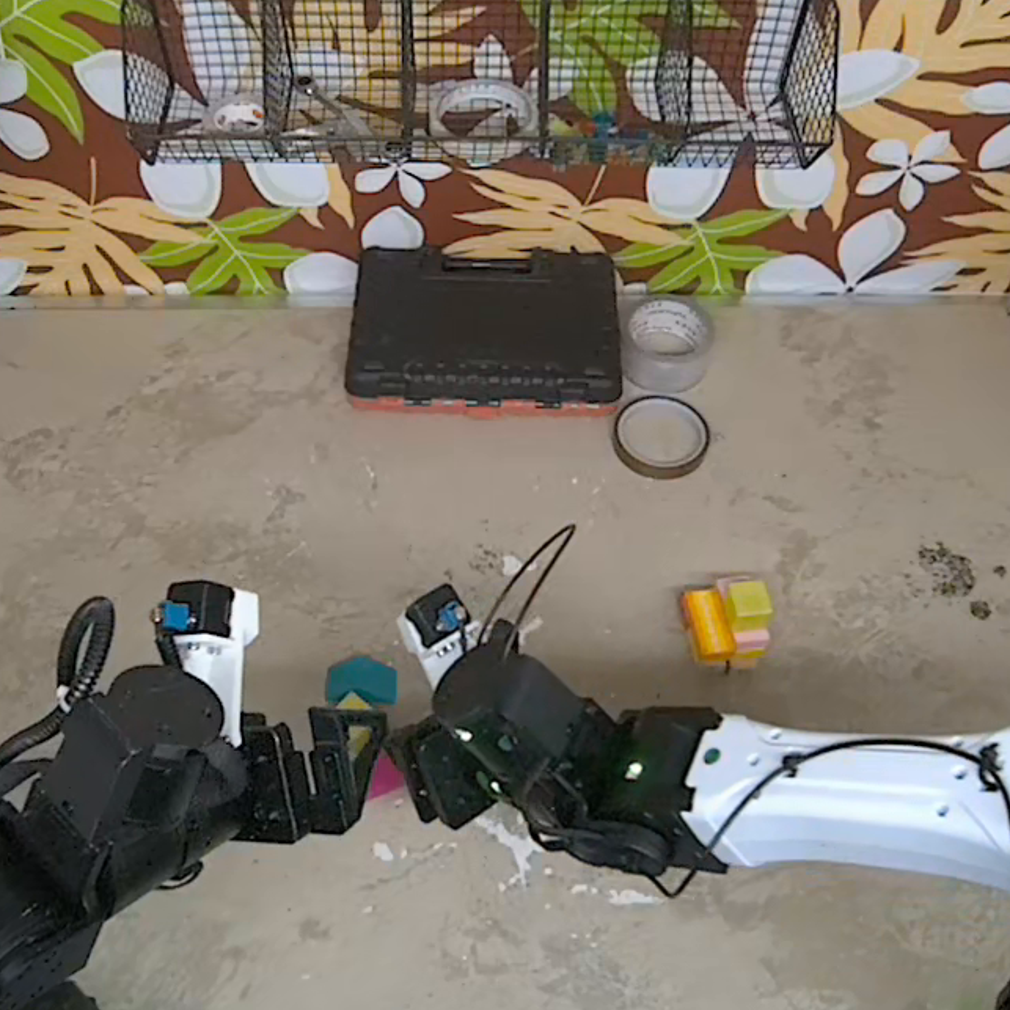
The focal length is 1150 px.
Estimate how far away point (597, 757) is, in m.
0.65
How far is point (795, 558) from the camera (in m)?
1.03
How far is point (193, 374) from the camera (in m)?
1.17
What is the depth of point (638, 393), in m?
1.15
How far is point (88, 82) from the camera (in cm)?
104.9
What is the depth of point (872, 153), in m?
1.12
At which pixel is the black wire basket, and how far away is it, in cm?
(313, 38), 99.0 cm
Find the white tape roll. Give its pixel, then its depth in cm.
(476, 106), 100.3 cm
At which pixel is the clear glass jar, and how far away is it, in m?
(665, 340), 1.187 m
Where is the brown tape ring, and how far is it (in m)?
(655, 437), 1.106 m
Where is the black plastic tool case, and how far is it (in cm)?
(426, 329), 115.5 cm
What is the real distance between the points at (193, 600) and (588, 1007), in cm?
42.4
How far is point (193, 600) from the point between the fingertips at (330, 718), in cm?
14.0
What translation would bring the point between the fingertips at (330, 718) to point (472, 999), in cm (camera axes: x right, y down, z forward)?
9.1, 21.9, 8.2
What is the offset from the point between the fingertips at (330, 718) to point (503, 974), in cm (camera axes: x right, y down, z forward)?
11.4, 20.6, 9.1
